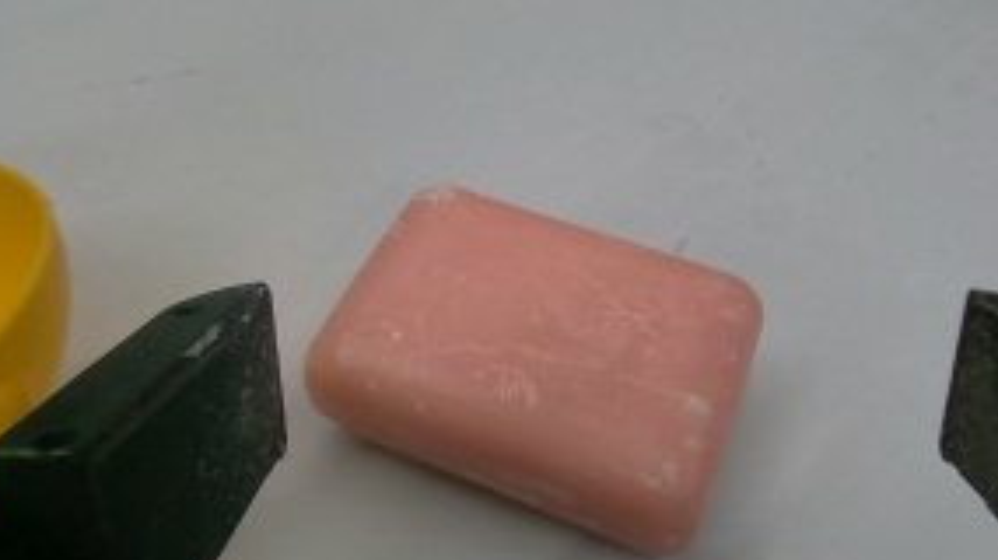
How long is the soap please (cm)?
=> 7.5
